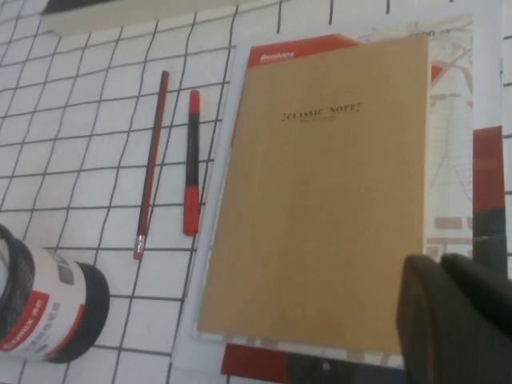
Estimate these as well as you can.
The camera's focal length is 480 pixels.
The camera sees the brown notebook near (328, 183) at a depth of 12 inches.
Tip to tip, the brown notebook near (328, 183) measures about 8 inches.
